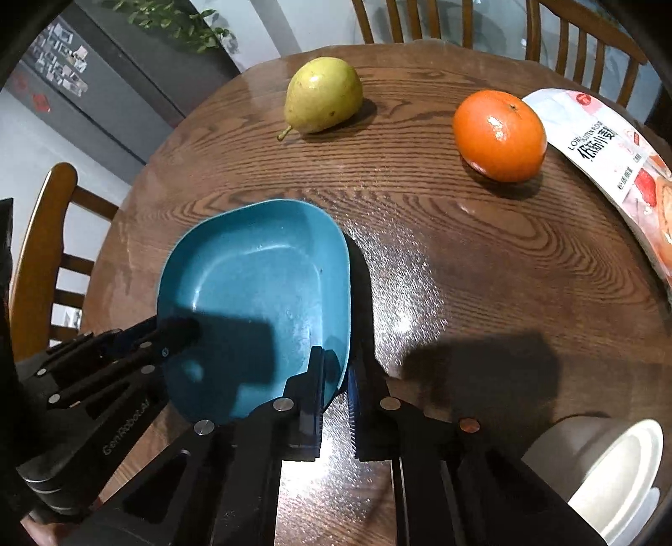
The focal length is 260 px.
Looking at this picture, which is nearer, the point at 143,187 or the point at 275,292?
the point at 275,292

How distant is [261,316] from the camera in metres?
0.146

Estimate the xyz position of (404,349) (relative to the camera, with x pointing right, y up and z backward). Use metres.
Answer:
(0.036, -0.031, -0.126)

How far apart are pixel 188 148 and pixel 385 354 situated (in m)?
0.301

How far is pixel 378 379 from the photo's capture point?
0.094m

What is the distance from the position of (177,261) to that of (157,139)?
3.394 ft

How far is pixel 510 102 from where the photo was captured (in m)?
0.091

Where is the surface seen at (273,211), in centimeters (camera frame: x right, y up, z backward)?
(-3.6, 4.6, -14.6)

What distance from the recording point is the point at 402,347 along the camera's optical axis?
127 millimetres

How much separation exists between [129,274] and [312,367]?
23.9 cm

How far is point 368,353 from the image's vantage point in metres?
0.131

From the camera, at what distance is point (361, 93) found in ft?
0.498

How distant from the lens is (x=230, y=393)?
0.137 meters

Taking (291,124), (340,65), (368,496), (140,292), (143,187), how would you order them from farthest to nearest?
(143,187)
(140,292)
(291,124)
(340,65)
(368,496)

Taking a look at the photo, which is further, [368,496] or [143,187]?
[143,187]

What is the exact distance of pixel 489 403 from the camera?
0.106 m

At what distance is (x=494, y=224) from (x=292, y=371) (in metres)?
0.143

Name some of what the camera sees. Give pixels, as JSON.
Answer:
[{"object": "white bowl", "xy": [605, 457]}]
